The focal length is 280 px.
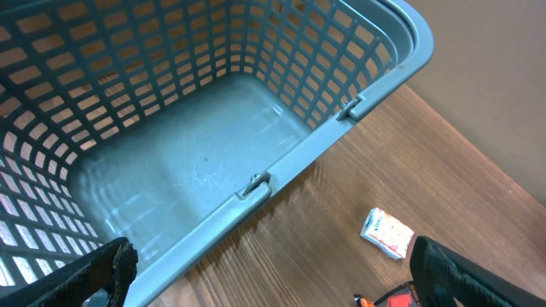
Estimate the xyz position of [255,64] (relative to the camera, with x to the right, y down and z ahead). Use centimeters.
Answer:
(-3.3, -16.6, 50.9)

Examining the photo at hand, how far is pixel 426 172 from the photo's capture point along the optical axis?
54.2cm

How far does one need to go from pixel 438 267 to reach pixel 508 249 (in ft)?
1.877

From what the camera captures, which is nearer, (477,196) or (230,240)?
(230,240)

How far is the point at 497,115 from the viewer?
0.545 metres

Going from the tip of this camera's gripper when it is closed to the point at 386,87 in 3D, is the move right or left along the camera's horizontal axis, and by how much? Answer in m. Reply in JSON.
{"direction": "right", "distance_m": 0.096}

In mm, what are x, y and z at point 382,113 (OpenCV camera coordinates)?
(236, -88, 598)

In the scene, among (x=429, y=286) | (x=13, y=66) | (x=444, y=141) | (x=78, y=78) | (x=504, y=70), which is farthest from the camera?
(x=444, y=141)

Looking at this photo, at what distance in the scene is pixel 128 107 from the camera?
414 mm

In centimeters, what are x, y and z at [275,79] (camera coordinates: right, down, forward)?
(0.4, -13.5, 49.9)

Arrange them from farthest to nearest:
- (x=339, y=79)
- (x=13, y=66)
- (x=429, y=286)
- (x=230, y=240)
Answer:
(x=230, y=240) → (x=339, y=79) → (x=13, y=66) → (x=429, y=286)

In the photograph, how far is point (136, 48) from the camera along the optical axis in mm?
356

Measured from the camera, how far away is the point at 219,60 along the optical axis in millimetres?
485

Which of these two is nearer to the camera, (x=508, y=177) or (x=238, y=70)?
(x=238, y=70)

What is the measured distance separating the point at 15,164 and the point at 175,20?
0.251 m

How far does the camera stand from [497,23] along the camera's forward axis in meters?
0.474

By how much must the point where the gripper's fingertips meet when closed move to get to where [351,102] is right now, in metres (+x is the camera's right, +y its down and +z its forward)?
(0.061, -0.073, 0.116)

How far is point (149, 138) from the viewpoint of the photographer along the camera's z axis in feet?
1.468

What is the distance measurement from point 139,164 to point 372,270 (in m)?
0.402

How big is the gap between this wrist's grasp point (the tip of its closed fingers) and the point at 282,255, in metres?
0.352

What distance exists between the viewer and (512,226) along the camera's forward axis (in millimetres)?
514

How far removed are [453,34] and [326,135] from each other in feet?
1.648

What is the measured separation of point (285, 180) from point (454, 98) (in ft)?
1.897

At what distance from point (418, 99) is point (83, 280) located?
0.702 m

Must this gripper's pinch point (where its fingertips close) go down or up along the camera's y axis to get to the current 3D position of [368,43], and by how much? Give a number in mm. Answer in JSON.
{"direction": "up", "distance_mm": 169}

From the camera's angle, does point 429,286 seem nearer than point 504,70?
Yes

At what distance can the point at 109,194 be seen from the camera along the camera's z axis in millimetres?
401
